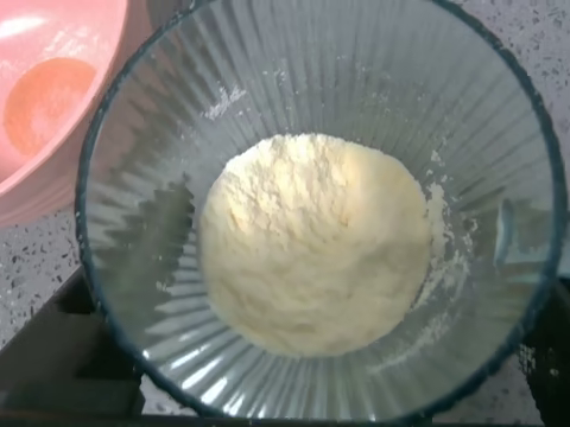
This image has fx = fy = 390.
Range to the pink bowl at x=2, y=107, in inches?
7.7 inches.

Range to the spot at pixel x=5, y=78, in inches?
7.8 inches.

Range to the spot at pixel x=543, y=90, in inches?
6.8 inches.

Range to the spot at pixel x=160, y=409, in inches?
6.5 inches.

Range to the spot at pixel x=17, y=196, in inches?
4.7 inches.

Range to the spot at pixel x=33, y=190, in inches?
4.8 inches.

